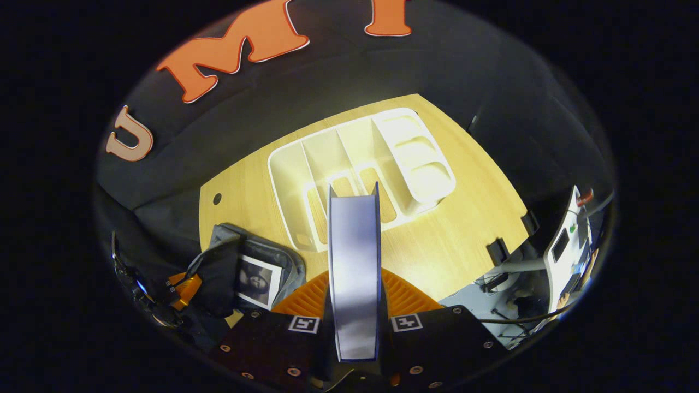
- If I'm looking through this camera, how far away is the white bookshelf @ (361, 164)?
[a] 0.12 metres
[b] 0.49 metres
[c] 0.24 metres
[d] 1.00 metres
- [b]
- does the book @ (354, 272) sit closer to the lens than the point at (206, 246) does
[a] Yes
[b] No
- [a]
- Tell me how far it is between the point at (320, 200) and the book @ (354, 272).
[a] 0.23 metres
[b] 0.15 metres
[c] 0.36 metres
- [c]
